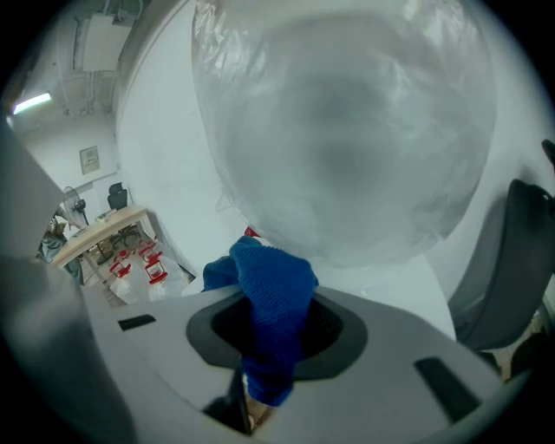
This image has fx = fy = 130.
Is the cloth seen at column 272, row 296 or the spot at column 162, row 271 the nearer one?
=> cloth seen at column 272, row 296
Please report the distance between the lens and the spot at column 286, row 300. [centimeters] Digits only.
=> 7.5
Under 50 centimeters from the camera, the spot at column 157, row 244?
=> no
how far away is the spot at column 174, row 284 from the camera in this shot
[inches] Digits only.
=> 22.9
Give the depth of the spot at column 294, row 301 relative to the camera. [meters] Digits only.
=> 0.075
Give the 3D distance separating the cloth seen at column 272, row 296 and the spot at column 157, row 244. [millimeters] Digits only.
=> 1280
